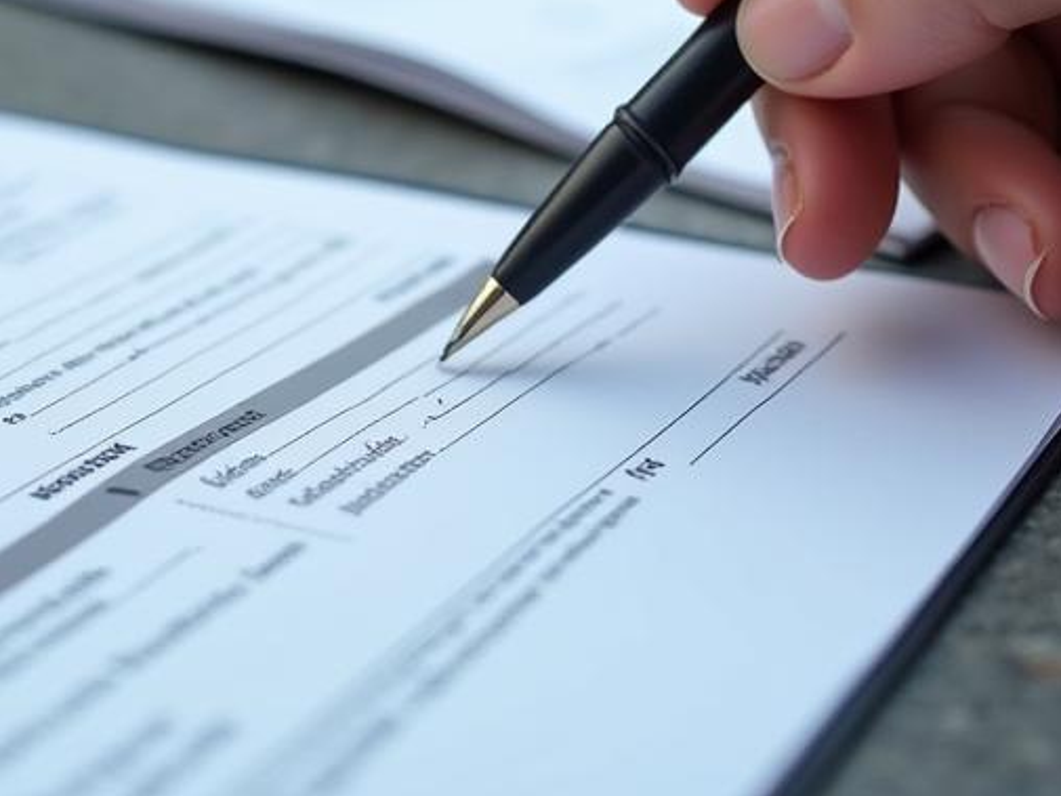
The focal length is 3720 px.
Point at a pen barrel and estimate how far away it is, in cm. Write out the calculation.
Position in the image: (633, 154)
Edges: (509, 292), (738, 40)
Size in pixels = √((738 - 509)² + (292 - 40)²) = 341 px
True size ≈ 4.2 cm
Depth = focal length · true size / size in pixels = 3720 · 4.2 / 341 = 45.8 cm
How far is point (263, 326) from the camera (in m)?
0.47
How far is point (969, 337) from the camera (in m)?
0.47
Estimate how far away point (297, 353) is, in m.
0.46
